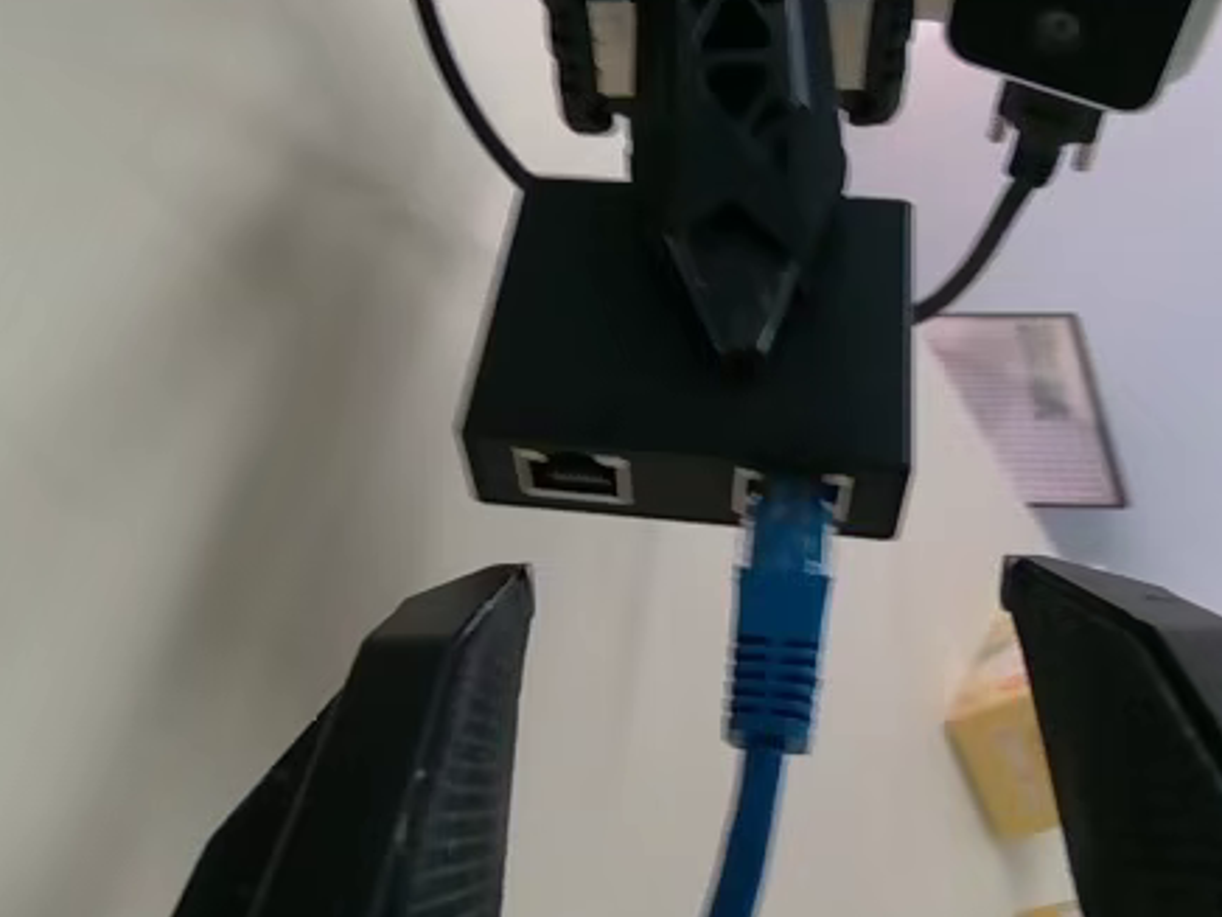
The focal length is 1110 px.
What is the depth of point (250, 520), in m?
0.211
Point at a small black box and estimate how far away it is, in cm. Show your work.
Location: (603, 410)
Edges: (482, 343), (910, 371)
Size in the image = sqrt((910 - 482)**2 + (371 - 343)**2) = 429 px
Real size ~ 5.4 cm
Distance from the camera = focal length * real size / size in the image = 1110 * 5.4 / 429 = 14.0 cm
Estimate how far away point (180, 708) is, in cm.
18.4
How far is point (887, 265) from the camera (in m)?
0.142
